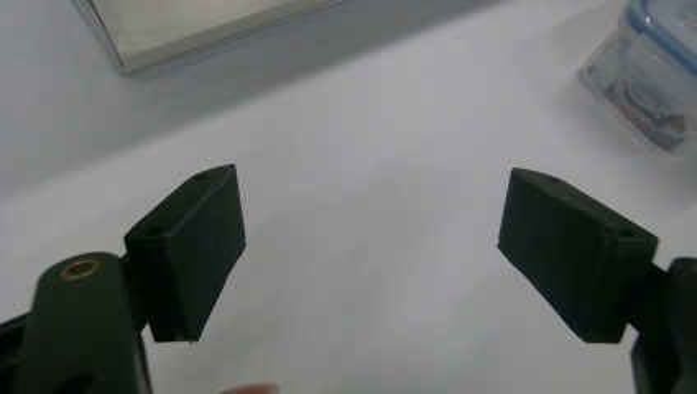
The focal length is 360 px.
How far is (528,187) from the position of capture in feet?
0.311

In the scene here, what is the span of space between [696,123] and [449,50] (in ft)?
0.452

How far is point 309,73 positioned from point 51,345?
0.183 meters

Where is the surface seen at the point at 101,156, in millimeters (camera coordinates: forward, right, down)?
(170, -118, -19)

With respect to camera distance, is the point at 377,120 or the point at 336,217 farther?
the point at 377,120

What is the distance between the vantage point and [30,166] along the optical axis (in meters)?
0.164

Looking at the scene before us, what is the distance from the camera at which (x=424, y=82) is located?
21.5 cm

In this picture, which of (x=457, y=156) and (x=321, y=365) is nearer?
(x=321, y=365)

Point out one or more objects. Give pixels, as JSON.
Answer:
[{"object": "container", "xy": [650, 77]}]

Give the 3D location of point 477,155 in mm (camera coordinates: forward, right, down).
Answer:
(198, 73, -23)

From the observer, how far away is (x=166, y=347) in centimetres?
14.1

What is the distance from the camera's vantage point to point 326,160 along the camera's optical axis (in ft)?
0.607

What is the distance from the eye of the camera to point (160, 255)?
7.1cm

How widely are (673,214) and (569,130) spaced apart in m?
0.071

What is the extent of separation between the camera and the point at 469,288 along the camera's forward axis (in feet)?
0.547

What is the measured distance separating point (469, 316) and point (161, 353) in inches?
5.16

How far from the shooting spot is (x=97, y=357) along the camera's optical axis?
0.051 metres

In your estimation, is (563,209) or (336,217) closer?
(563,209)
